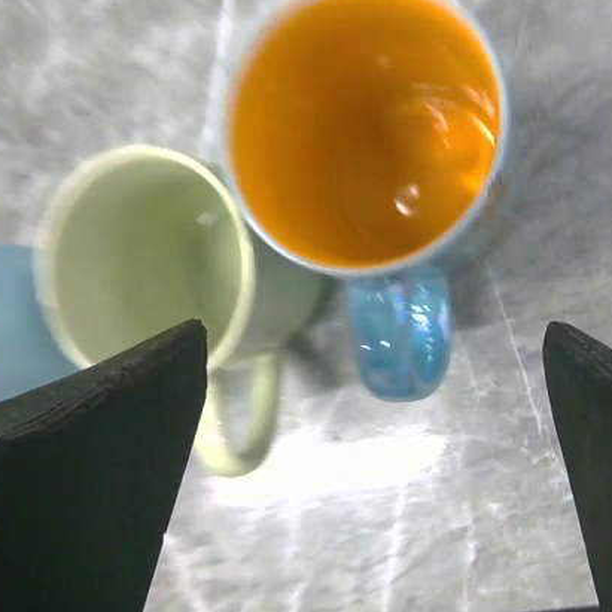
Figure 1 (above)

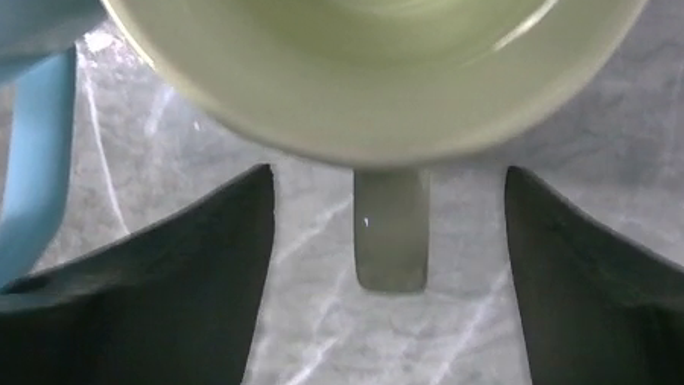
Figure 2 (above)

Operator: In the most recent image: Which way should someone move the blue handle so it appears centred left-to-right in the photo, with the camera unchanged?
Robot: Right
